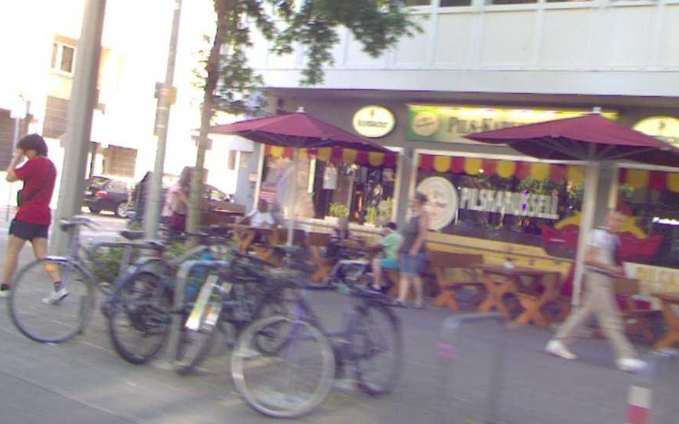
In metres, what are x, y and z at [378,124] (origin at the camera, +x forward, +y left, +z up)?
(14.90, -0.78, 1.64)

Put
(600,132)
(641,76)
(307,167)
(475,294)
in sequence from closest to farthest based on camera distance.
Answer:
1. (600,132)
2. (641,76)
3. (475,294)
4. (307,167)

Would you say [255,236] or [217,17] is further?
[255,236]

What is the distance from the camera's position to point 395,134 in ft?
48.6

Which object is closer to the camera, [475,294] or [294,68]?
[475,294]

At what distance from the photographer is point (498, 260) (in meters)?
13.4

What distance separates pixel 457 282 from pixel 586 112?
3.68 m

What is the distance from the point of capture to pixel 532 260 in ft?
42.7

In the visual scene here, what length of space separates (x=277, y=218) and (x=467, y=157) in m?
4.58

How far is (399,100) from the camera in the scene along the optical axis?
14.8 meters

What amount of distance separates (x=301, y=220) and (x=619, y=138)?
7.85 meters

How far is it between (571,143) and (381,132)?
13.6 feet

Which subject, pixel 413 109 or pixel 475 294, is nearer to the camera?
pixel 475 294

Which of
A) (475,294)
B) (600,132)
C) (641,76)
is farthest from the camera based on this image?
(475,294)

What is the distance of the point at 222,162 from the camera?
38136 millimetres

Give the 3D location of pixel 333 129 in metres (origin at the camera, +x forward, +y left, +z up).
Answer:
(13.63, 0.09, 1.41)

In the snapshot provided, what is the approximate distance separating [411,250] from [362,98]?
15.2ft

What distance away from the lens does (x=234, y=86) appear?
10.7 m

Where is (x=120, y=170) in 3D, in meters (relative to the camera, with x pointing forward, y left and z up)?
(33.95, 9.54, 1.76)

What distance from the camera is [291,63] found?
15131 mm

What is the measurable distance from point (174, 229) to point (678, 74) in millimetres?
8095

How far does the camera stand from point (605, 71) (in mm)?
11431

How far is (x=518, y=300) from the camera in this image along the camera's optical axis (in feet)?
41.5
